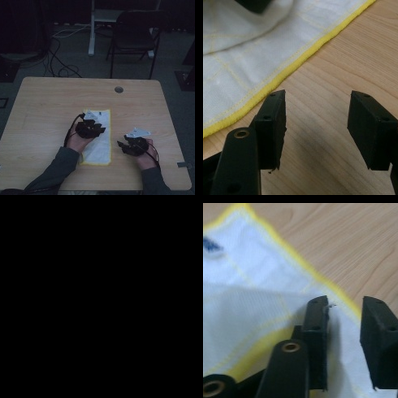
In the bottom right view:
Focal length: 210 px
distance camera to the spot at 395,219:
219 mm
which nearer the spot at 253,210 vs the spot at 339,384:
the spot at 339,384
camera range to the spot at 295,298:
154 mm
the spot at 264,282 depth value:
158 mm
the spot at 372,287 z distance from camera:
168 mm
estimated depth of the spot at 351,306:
156 mm
